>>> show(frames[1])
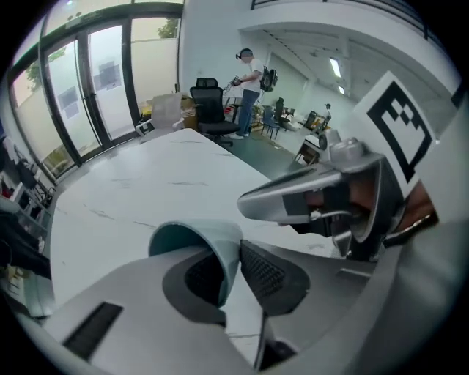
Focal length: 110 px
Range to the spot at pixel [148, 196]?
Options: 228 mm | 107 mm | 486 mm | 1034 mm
228 mm

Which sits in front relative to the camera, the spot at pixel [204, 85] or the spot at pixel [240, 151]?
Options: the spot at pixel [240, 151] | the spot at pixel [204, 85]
the spot at pixel [204, 85]

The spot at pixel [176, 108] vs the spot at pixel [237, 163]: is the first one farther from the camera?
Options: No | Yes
Yes

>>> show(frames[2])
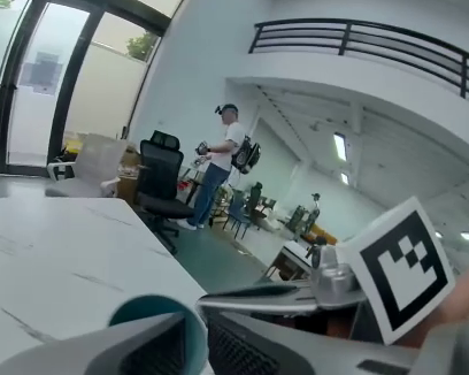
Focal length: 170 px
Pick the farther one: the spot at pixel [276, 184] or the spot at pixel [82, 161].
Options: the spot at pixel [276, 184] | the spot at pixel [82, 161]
the spot at pixel [276, 184]

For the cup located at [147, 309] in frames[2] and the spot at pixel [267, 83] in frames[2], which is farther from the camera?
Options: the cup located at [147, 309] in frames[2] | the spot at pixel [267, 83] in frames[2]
the spot at pixel [267, 83] in frames[2]

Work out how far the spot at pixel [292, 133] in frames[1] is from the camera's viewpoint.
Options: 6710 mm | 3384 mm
3384 mm

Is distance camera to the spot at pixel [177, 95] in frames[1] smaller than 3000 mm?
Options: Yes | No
Yes

